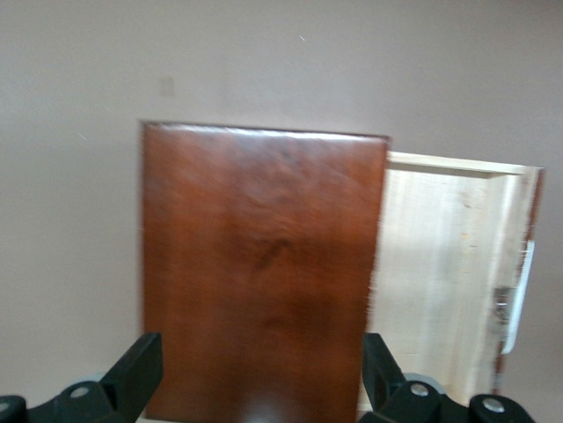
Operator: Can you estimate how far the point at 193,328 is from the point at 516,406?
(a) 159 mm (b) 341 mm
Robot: b
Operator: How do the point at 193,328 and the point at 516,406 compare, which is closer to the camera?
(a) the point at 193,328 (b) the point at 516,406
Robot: b
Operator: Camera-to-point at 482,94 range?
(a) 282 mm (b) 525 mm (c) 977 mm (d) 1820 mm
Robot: b
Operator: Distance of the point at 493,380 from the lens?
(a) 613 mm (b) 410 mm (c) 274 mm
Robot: b
